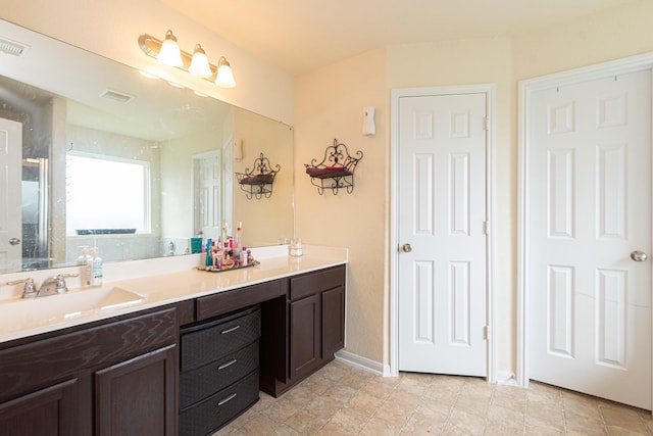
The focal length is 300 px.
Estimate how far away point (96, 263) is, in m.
1.492
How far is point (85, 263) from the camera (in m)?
1.464
